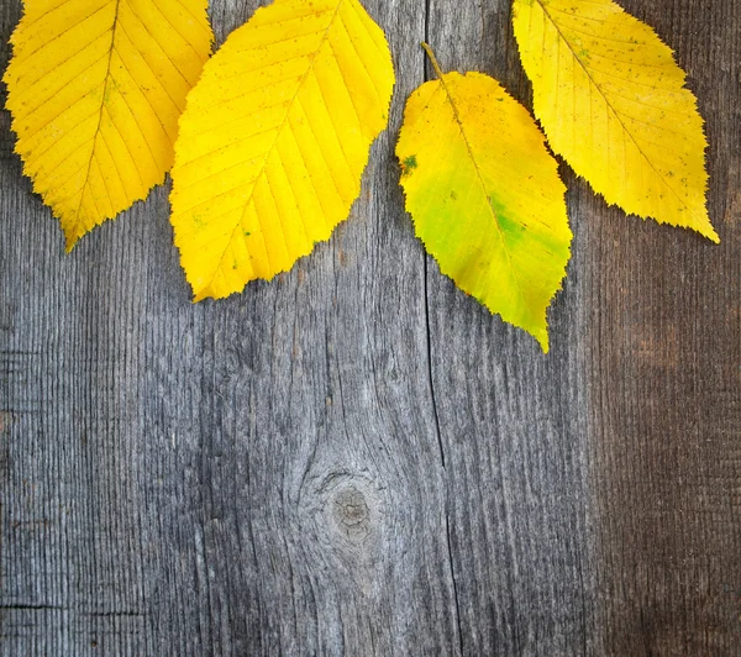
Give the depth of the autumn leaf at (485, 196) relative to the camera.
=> Around 27.1 centimetres.
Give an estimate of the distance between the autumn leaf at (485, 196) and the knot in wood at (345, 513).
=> About 9.3 centimetres.
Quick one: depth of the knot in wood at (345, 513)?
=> The camera is 29.3 centimetres from the knot in wood at (345, 513).
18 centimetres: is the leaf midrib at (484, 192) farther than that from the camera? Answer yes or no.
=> yes
